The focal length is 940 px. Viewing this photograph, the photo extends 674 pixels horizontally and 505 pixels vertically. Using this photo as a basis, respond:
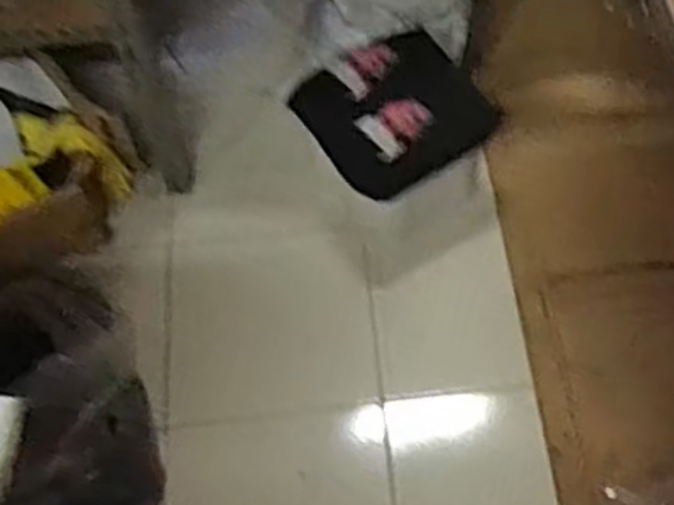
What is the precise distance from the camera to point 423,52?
1.437m

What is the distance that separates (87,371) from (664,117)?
0.849 metres

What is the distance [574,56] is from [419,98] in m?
0.353

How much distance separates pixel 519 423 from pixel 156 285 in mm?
585

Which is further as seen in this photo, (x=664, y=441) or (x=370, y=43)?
(x=370, y=43)

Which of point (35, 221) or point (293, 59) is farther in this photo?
point (293, 59)

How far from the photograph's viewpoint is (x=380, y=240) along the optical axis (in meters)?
1.473

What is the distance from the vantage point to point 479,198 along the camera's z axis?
4.874 feet

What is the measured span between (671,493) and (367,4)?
84.9 cm

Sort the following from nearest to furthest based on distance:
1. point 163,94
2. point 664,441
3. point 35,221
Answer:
point 664,441 → point 35,221 → point 163,94

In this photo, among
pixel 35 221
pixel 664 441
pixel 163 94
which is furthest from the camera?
pixel 163 94

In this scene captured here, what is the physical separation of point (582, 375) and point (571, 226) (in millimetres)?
218

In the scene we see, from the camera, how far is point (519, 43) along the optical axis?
1579mm

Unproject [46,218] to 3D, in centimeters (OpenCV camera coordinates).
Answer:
(-43.3, -5.1, 142.3)

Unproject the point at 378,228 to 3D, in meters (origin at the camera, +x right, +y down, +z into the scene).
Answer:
(0.066, -0.038, 1.468)

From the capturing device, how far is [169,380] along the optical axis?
137.5 centimetres

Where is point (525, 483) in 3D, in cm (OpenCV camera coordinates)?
(25.6, 31.3, 126.5)

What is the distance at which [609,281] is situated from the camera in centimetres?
131.7

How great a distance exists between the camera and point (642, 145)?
1302 millimetres

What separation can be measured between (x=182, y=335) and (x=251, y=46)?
1.821ft

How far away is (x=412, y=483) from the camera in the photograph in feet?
4.186

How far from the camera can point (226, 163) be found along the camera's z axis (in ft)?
5.157

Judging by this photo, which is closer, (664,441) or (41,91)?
(664,441)
